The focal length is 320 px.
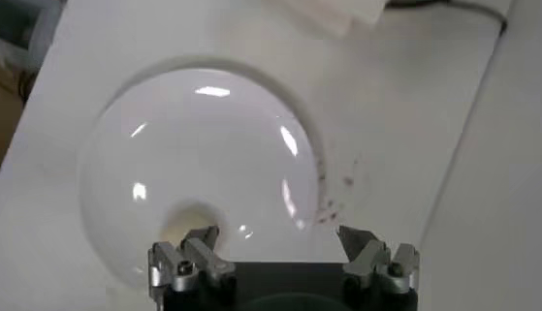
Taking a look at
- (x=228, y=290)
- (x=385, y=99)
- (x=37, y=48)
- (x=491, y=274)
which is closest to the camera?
(x=228, y=290)

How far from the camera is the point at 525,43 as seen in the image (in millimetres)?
471

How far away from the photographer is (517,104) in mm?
446

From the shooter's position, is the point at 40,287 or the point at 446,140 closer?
the point at 40,287

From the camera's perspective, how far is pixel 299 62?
456 mm

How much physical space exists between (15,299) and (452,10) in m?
0.747

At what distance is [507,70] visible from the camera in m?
0.484

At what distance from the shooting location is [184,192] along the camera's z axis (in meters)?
0.435

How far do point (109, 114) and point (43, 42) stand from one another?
68.1cm

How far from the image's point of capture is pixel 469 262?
0.427 m

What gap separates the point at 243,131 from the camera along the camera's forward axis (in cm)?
44.1

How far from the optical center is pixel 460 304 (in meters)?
0.417

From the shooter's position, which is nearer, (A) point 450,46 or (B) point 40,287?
(B) point 40,287

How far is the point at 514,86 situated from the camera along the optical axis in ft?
1.510

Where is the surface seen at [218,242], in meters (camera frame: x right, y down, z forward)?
(-0.074, 0.124, 0.447)

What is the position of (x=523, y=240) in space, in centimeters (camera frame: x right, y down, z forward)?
(29.2, 9.9, 37.1)

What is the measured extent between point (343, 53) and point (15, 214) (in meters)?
0.497

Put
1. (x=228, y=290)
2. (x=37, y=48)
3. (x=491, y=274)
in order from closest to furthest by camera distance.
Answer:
(x=228, y=290) < (x=491, y=274) < (x=37, y=48)

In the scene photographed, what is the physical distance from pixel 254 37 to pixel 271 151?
6.36 inches

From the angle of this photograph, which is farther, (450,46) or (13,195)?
(450,46)

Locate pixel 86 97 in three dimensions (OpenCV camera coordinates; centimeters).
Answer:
(-24.2, -7.6, 40.9)

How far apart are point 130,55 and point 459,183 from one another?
0.513 metres

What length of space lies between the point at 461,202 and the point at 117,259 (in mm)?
500
